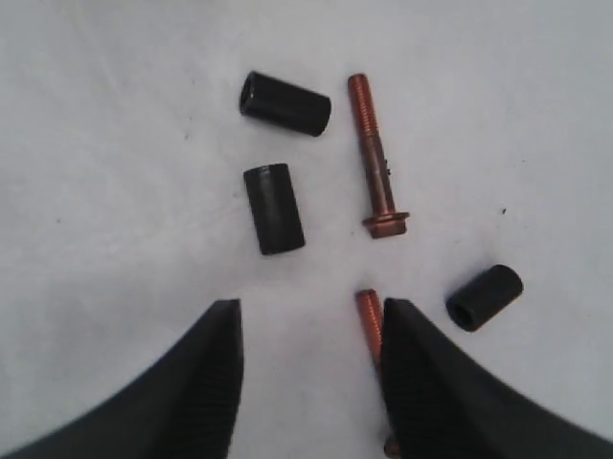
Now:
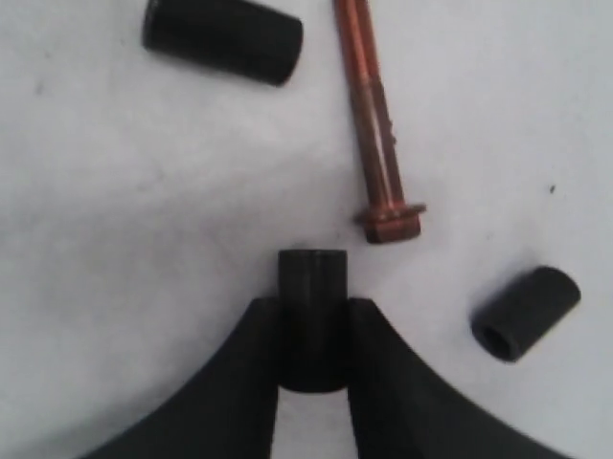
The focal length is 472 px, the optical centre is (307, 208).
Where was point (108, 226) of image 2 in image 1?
[216, 216]
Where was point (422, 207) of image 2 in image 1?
[407, 214]
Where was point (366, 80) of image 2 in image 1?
[369, 133]
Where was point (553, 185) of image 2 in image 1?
[504, 209]
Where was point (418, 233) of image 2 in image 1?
[404, 232]
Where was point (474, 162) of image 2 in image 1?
[444, 189]
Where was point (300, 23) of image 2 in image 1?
[329, 100]
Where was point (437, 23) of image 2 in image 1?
[416, 99]
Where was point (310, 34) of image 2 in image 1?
[334, 105]
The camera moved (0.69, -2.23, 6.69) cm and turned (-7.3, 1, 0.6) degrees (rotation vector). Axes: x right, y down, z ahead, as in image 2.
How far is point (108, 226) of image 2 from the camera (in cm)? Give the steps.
In image 1: (216, 216)
Lens distortion: small
Corrected for the turn = (216, 216) rotated by (7.3, -1, -0.6) degrees = (207, 157)
Parallax in x = 207 - 108 = 99 px
Pixels from centre = 207 - 307 = -100 px
Depth = (focal length * move right - pixels from centre * move ahead) / parallax = (472 * 0.69 - (-100) * 6.69) / 99 = (325.68 - (-669)) / 99 = 994.68 / 99 = 10.0 cm
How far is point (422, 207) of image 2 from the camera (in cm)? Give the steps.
In image 1: (407, 214)
Lens distortion: small
Corrected for the turn = (407, 214) rotated by (7.3, -1, -0.6) degrees = (399, 153)
Parallax in y = 153 - 207 = -54 px
Pixels from centre = 153 - 208 = -55 px
Depth = (focal length * move down - pixels from centre * move ahead) / parallax = (472 * (-2.23) - (-55) * 6.69) / (-54) = (-1052.56 - (-367.95)) / (-54) = -684.61 / (-54) = 12.7 cm
